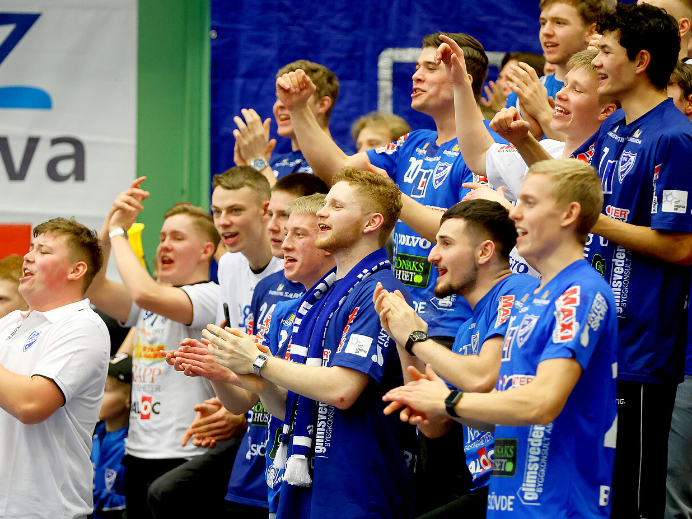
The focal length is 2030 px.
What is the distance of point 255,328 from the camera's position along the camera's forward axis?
371 inches

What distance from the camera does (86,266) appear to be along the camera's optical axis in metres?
8.84

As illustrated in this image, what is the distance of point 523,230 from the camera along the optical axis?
6215 mm

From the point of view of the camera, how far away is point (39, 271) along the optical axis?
8.62 meters

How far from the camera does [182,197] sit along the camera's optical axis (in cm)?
1420

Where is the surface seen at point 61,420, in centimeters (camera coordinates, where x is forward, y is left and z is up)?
(815, 114, -64)

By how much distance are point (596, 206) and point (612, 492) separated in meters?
1.18

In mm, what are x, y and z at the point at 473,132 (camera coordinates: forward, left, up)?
(8438, -532, 528)

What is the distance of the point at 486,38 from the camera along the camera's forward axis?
14.6 m

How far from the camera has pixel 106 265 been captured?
12.3 meters

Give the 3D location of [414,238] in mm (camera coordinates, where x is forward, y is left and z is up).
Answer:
(9061, -304, 95)

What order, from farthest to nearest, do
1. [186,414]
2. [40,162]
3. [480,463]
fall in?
[40,162]
[186,414]
[480,463]

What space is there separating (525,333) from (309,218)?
2309 millimetres

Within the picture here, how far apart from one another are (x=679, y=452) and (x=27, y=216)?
6921mm

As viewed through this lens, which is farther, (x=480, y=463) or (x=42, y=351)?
(x=42, y=351)

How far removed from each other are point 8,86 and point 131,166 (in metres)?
1.01

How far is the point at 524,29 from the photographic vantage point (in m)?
14.6

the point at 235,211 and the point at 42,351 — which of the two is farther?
the point at 235,211

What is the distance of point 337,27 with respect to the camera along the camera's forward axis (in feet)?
46.8

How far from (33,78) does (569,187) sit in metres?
8.53

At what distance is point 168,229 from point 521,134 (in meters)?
4.20

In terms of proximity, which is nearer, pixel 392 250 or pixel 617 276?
pixel 617 276

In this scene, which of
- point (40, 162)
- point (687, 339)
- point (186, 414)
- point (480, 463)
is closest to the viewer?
point (480, 463)
